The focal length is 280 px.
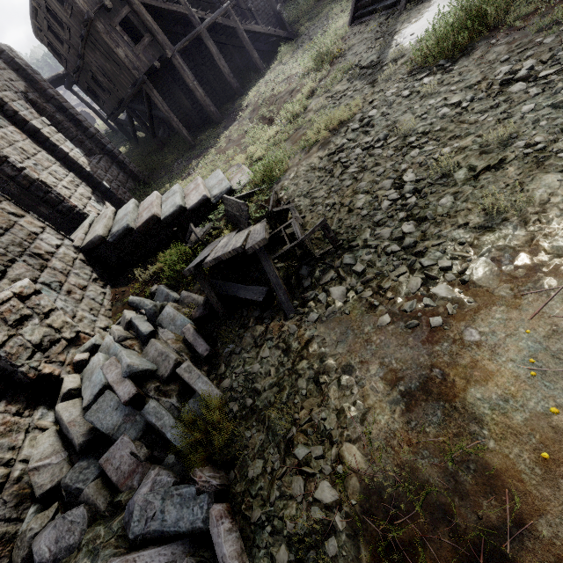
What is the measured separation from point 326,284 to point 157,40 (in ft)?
58.7

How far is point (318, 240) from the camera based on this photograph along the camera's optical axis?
4.90 m

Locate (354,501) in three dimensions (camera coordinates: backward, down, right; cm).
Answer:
(-245, 192, 63)

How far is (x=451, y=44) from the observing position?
601 centimetres

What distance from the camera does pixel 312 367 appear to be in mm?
3480

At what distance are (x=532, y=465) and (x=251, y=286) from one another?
3.82 m

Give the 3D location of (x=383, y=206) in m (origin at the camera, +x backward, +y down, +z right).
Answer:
(-4.43, -1.18, 1.60)

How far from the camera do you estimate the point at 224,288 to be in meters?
5.21

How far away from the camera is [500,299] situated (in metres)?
2.75

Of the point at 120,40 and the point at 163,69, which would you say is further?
the point at 163,69

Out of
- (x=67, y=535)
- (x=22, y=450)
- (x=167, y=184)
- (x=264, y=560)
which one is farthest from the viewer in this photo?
(x=167, y=184)

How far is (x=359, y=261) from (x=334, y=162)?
3114 millimetres

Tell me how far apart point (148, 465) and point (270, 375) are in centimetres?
196

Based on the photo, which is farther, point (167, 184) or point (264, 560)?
point (167, 184)

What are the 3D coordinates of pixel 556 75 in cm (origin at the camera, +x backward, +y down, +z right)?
(-406, -298, 397)

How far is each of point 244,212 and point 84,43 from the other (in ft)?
56.7

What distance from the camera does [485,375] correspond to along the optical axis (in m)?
2.47

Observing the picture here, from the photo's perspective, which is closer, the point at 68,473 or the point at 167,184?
the point at 68,473

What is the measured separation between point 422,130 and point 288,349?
4.56 meters

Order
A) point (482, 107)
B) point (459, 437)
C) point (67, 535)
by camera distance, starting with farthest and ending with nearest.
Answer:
point (482, 107) → point (67, 535) → point (459, 437)

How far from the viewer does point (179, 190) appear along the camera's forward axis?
365 inches

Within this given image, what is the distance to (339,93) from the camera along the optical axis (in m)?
8.52

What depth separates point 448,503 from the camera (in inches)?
84.0
